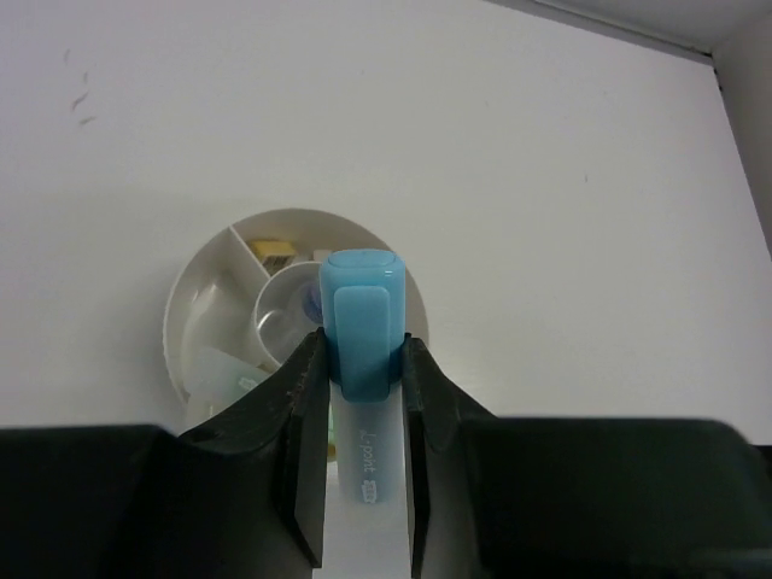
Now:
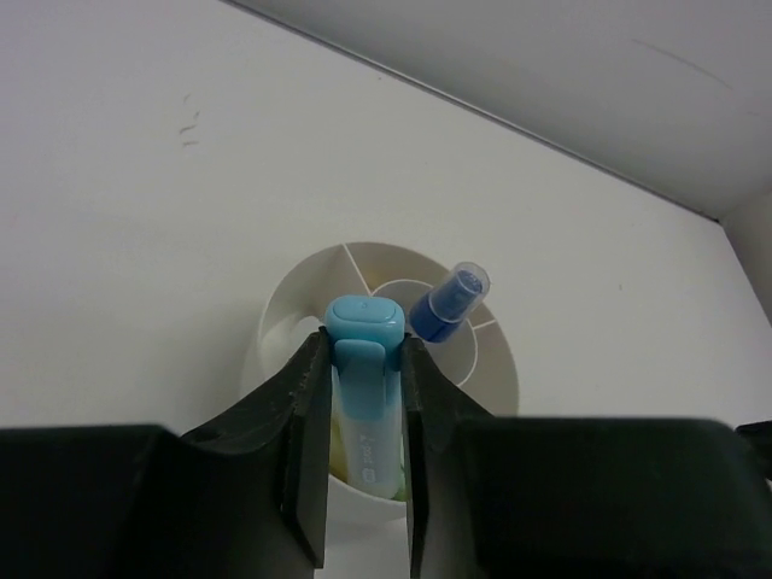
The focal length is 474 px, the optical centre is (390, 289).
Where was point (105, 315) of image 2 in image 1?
[57, 349]
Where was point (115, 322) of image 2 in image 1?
[68, 354]
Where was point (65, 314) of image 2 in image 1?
[18, 358]
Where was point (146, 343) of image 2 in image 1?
[104, 367]
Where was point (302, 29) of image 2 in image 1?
out of view
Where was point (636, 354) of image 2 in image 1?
[596, 252]
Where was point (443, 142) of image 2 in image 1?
[381, 36]
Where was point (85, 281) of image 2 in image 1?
[25, 319]
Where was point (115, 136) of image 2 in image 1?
out of view
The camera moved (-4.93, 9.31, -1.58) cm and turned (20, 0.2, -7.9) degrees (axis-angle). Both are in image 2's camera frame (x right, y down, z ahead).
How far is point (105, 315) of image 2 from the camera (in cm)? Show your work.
In image 1: (57, 349)
Lens distortion: small
Without the rotation = (57, 349) rotated by (-20, -0.2, 7.9) degrees = (5, 478)
Parallax in y = 478 - 315 = 163 px
Pixels from centre = 478 - 289 = 189 px
Depth = (focal length · move down - pixels from centre · move ahead) / parallax = (474 · 9.31 - 189 · (-1.58)) / 163 = (4412.94 - (-298.62)) / 163 = 4711.56 / 163 = 28.9 cm
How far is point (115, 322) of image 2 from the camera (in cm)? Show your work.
In image 1: (68, 354)
Lens distortion: small
Without the rotation = (68, 354) rotated by (-20, -0.2, 7.9) degrees = (14, 486)
Parallax in y = 486 - 322 = 164 px
Pixels from centre = 486 - 289 = 197 px
Depth = (focal length · move down - pixels from centre · move ahead) / parallax = (474 · 9.31 - 197 · (-1.58)) / 164 = (4412.94 - (-311.26)) / 164 = 4724.2 / 164 = 28.8 cm
